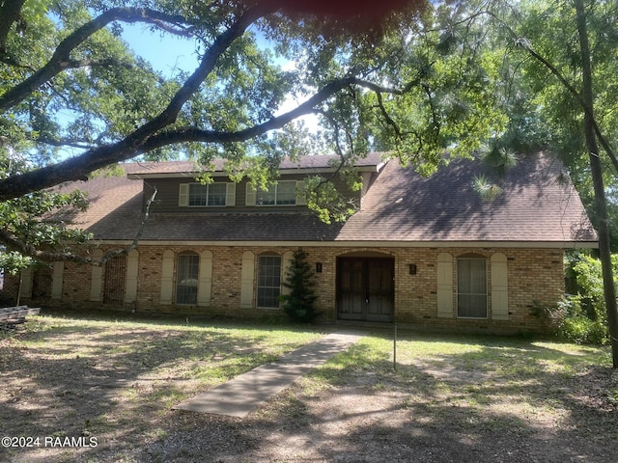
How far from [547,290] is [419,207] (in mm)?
4769

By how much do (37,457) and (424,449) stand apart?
376 centimetres

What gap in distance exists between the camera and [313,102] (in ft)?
28.6

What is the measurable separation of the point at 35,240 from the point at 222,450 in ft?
29.5

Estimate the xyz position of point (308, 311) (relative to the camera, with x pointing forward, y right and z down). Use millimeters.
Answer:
(14742, -16, 2669)

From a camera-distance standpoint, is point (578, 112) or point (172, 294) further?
point (172, 294)

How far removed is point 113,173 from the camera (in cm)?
1869

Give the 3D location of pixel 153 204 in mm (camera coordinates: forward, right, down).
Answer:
(18719, -6635, -1130)

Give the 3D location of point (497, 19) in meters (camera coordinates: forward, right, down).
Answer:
(8.54, 3.66, -4.11)

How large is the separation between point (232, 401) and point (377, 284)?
10210 millimetres

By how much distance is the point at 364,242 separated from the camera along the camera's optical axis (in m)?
14.2

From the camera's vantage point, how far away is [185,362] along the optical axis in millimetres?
8477

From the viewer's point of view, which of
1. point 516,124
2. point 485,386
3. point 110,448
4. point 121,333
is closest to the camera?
point 110,448

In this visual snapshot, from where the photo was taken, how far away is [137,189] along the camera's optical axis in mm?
21547

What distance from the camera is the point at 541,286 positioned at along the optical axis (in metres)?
12.9

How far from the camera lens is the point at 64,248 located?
13.2 metres

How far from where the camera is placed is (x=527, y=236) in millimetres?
12750

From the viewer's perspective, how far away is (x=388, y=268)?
15469 mm

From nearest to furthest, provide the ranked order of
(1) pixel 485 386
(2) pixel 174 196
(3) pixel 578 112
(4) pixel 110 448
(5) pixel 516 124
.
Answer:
(4) pixel 110 448
(1) pixel 485 386
(3) pixel 578 112
(5) pixel 516 124
(2) pixel 174 196

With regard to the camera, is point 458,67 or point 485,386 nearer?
point 485,386

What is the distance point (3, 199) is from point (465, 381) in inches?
303

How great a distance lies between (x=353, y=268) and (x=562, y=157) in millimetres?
8070

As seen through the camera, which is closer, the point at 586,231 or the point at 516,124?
the point at 586,231
